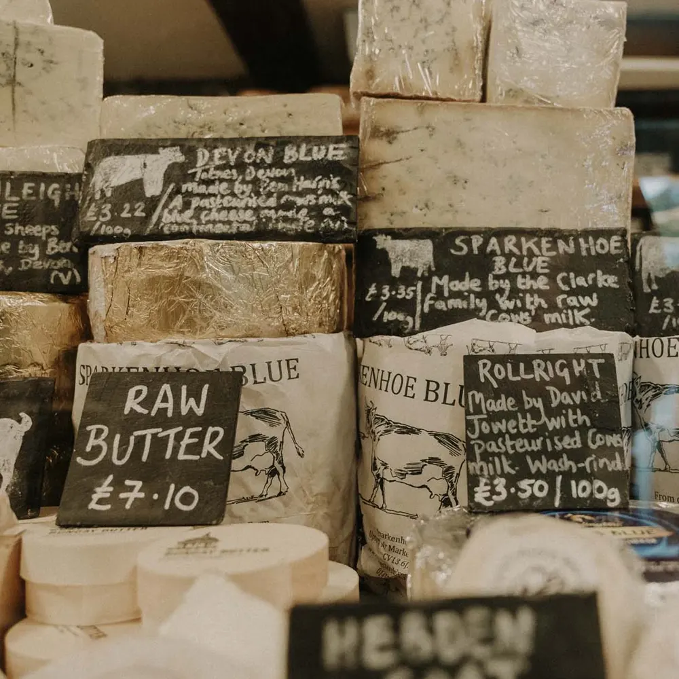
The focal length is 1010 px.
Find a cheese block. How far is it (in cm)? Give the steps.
Position in the image: (493, 167)
Edge pixels: (360, 163), (631, 169)
Size in pixels = sqrt((631 - 360)^2 + (169 - 163)^2) = 271 px
Real size: about 21.2 cm
Depth = focal length * real size / size in pixels = 1010 * 21.2 / 271 = 79.0 cm
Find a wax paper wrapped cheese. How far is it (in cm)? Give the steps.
Position in the image: (273, 417)
Edge pixels: (85, 343), (354, 484)
Size in pixels = sqrt((354 - 85)^2 + (484 - 343)^2) = 304 px
Real size: about 22.1 cm
Depth = focal length * real size / size in pixels = 1010 * 22.1 / 304 = 73.4 cm
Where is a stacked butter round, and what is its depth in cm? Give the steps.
Position in the image: (236, 560)
Edge pixels: (137, 575), (327, 555)
Size in pixels = sqrt((327 - 137)^2 + (575 - 555)^2) = 191 px
Real size: about 10.6 cm
Depth = focal length * real size / size in pixels = 1010 * 10.6 / 191 = 56.1 cm
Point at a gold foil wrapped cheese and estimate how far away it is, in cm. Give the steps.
Position in the image: (215, 290)
Edge pixels: (91, 292), (347, 286)
Size in pixels = sqrt((347 - 91)^2 + (292 - 286)^2) = 256 px
Real size: about 18.7 cm
Depth = focal length * real size / size in pixels = 1010 * 18.7 / 256 = 73.8 cm
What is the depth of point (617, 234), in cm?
78.1
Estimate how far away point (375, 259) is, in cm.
78.9
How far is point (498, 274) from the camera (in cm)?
77.6
